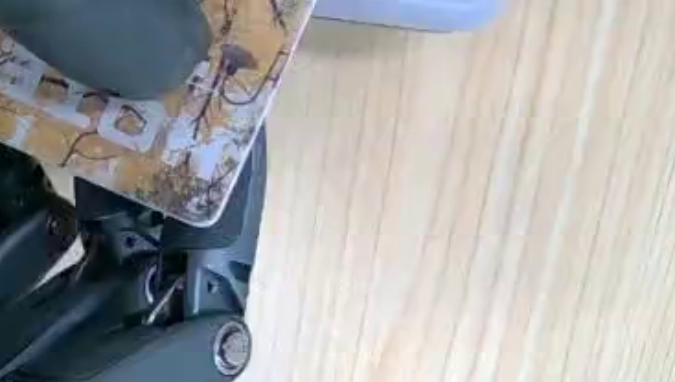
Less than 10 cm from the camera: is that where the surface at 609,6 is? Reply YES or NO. NO
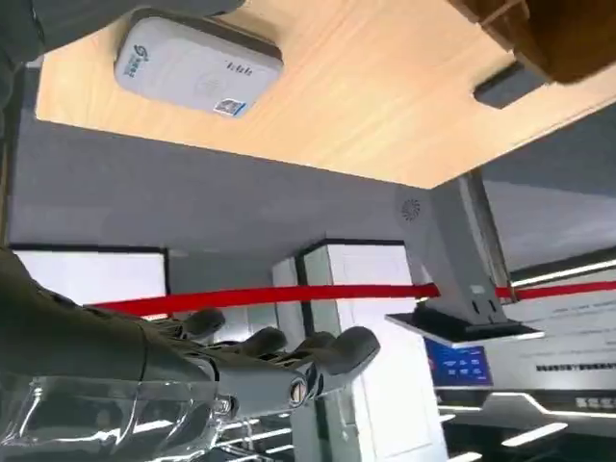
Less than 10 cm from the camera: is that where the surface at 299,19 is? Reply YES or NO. NO
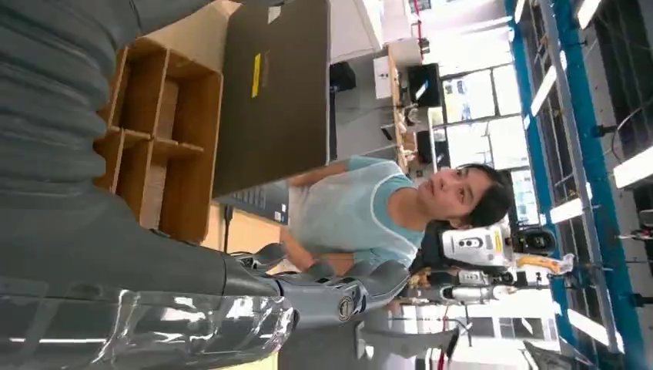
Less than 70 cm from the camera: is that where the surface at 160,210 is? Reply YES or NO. YES
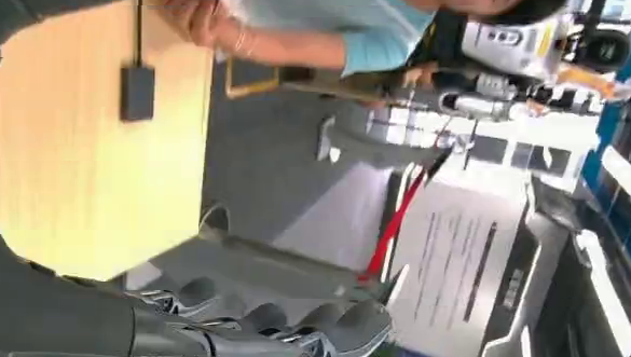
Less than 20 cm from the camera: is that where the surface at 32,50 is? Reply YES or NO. NO
